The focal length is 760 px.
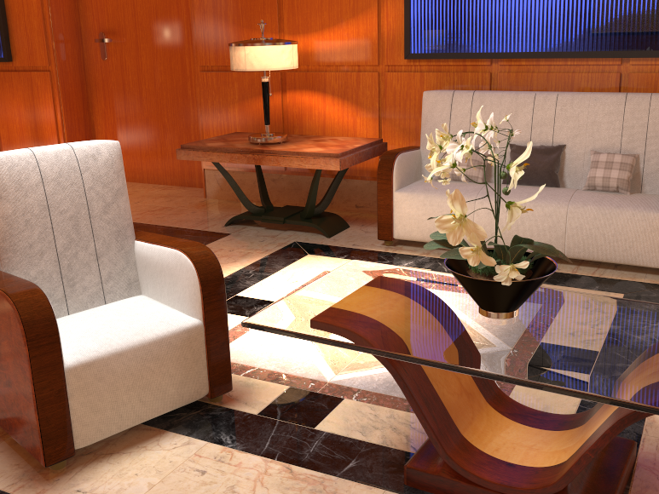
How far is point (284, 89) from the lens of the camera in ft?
18.6

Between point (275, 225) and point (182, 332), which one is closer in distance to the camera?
point (182, 332)

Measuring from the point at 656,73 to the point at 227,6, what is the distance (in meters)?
3.09

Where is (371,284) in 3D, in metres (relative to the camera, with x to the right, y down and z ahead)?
(0.15, 0.13, 2.62)

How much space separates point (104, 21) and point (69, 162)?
449cm

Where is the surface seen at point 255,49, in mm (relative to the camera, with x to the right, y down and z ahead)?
(-470, -1251, 4769)

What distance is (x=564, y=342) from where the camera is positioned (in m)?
2.10

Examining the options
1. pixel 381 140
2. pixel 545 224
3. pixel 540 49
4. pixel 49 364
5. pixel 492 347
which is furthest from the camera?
pixel 381 140

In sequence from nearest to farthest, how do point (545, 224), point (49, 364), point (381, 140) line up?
point (49, 364)
point (545, 224)
point (381, 140)

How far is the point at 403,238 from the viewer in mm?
4715

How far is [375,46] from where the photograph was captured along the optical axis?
523 centimetres

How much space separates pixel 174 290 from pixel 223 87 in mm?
3427

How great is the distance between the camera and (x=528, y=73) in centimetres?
481

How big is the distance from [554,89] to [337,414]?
9.59 feet

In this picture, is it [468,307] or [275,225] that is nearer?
[468,307]

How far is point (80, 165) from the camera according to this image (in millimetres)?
2768

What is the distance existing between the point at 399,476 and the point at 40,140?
5.71 metres

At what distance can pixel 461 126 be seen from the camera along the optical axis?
4793mm

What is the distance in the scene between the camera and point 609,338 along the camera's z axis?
2.12 m

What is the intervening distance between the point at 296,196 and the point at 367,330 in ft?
12.3

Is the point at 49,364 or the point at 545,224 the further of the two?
the point at 545,224

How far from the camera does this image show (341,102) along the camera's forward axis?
17.9 ft

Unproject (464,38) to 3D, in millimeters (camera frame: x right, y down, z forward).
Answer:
(875, -1353, 4882)
